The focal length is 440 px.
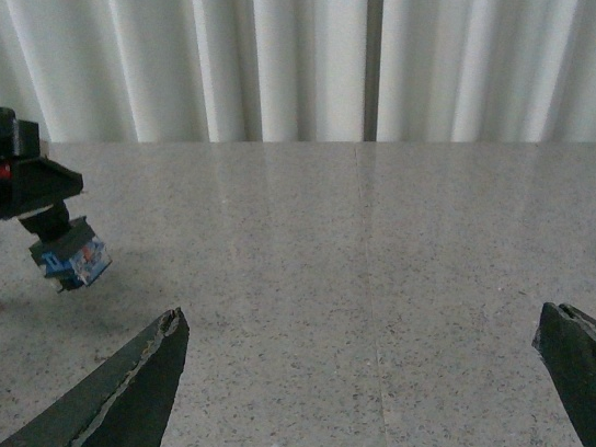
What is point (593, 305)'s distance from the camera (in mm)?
330

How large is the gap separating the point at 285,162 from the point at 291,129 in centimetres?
11.1

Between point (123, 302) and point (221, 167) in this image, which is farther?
point (221, 167)

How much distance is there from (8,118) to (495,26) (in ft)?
1.913

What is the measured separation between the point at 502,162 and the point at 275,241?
13.92 inches

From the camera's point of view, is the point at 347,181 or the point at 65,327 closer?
the point at 65,327

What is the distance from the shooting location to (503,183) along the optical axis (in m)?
0.521

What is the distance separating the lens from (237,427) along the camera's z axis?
0.252 m

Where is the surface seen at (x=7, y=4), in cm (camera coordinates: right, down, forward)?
(-39.1, -29.4, 59.6)

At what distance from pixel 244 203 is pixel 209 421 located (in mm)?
274

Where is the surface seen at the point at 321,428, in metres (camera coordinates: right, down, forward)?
(0.014, 0.118, 0.249)

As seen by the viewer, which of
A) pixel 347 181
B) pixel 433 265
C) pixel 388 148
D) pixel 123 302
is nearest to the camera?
pixel 123 302

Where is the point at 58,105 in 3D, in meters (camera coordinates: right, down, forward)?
(-0.360, -0.177, 0.664)

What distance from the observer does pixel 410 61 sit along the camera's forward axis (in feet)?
2.009

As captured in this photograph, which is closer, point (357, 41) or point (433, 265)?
point (433, 265)

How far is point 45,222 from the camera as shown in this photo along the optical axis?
28.3cm

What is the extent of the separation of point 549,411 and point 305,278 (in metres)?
0.197

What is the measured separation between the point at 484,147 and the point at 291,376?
49.5 centimetres

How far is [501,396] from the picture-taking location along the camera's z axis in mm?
262

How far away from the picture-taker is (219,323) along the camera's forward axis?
32.6cm

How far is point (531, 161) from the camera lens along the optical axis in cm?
58.3

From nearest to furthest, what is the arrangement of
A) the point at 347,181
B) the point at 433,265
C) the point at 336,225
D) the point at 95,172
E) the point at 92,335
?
the point at 92,335
the point at 433,265
the point at 336,225
the point at 347,181
the point at 95,172

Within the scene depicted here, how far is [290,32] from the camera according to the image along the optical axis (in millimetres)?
611
